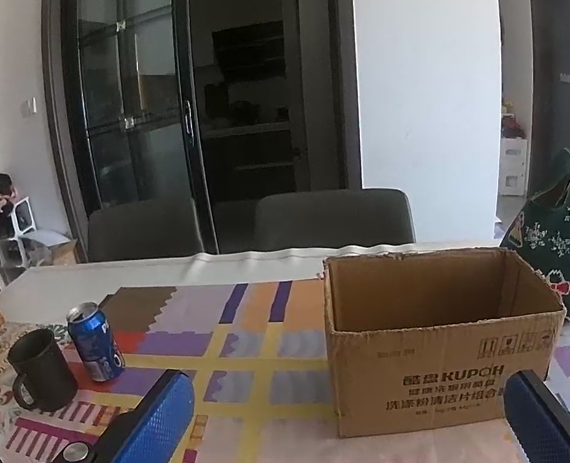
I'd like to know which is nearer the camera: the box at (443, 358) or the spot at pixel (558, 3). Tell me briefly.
The box at (443, 358) is nearer the lens.
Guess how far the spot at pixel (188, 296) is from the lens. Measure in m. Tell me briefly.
About 0.717 metres.
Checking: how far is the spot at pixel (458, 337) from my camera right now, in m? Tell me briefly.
Roughly 0.291 metres from the viewpoint.
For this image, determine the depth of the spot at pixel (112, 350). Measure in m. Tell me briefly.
The depth is 0.493 metres.
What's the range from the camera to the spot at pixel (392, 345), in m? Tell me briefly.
Somewhere near 0.301 metres.
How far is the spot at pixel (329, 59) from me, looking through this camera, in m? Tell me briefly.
1.491 metres.
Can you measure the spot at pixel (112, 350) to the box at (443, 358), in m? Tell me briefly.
Roughly 0.445 metres in a straight line.
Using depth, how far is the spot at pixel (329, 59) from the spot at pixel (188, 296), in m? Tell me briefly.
About 1.211 metres, straight-line.
